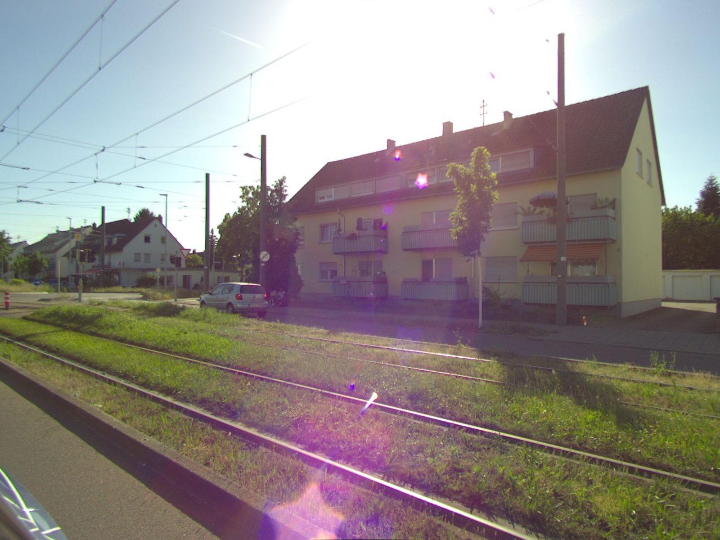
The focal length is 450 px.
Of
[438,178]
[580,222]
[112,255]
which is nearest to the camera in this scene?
[580,222]

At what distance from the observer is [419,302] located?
25311 mm

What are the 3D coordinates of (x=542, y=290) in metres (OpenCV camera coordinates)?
(8.50, 0.90, 20.67)

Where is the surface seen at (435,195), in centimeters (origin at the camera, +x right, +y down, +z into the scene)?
(434, -419, 2571)

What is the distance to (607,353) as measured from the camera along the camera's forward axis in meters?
10.0

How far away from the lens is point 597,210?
19.2m

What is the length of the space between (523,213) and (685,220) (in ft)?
96.6

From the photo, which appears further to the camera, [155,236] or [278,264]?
[155,236]

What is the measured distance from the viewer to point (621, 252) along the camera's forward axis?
64.8ft

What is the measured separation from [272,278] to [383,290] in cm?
721

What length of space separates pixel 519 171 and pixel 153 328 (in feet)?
62.1

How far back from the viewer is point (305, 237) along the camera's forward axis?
1337 inches

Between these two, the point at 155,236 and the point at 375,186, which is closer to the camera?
the point at 375,186

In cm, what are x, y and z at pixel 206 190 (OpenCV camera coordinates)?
(-1251, -634, 3702)

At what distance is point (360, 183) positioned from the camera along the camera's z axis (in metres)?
30.7

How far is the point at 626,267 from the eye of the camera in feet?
66.2

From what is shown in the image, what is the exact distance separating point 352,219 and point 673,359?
2341 cm

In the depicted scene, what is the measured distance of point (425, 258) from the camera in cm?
2670

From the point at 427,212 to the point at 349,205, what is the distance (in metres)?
6.21

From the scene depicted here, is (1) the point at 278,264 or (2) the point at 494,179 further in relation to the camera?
(1) the point at 278,264

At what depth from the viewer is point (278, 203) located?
30806mm

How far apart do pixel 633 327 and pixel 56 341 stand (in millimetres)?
17201

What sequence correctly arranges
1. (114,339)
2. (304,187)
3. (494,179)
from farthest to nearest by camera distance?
(304,187) → (494,179) → (114,339)
